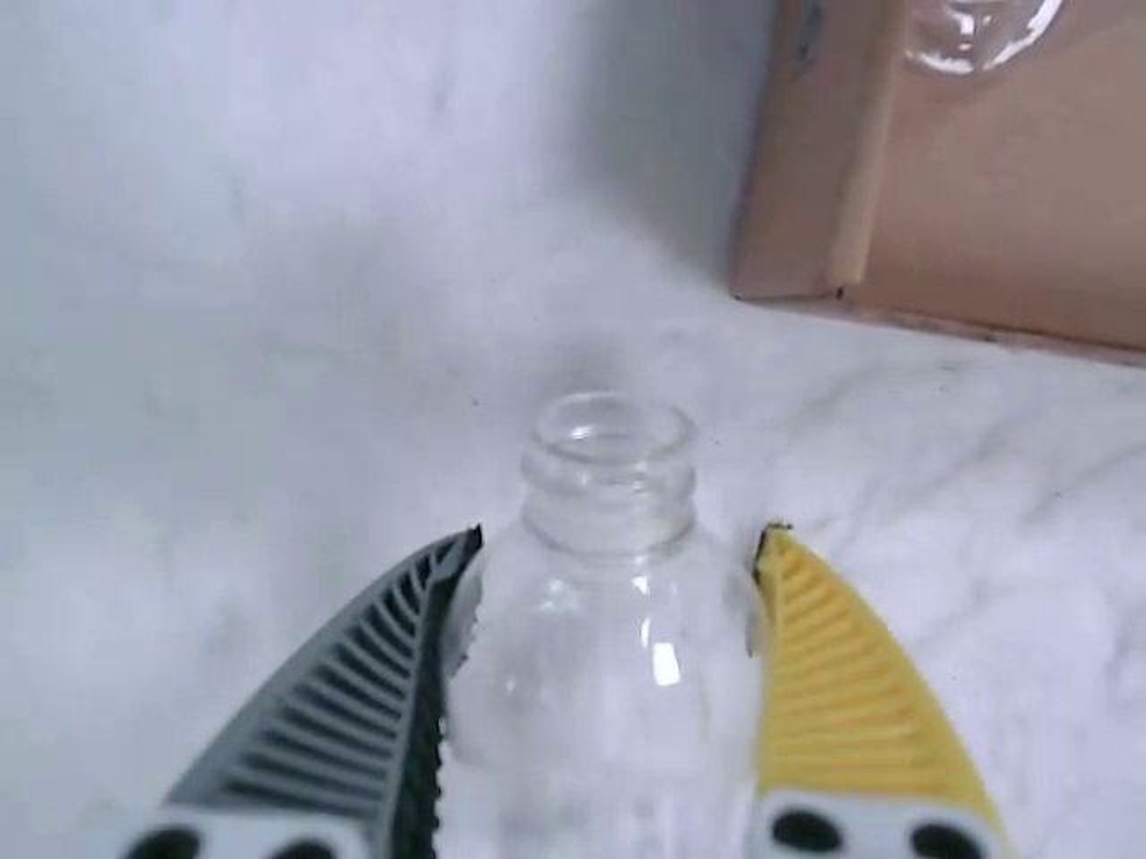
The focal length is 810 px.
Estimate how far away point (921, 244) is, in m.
0.152
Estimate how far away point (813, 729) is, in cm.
9.0
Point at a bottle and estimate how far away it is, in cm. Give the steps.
Position in the image: (602, 661)
Endpoints: (446, 626), (756, 626)
Size in the image = 756 - 446 = 310 px
Real size ≈ 4.3 cm
Distance = focal length × real size / size in the image = 810 × 4.3 / 310 = 11.2 cm
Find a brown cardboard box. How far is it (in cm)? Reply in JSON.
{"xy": [914, 195], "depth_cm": 15.1}
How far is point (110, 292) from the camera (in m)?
0.150
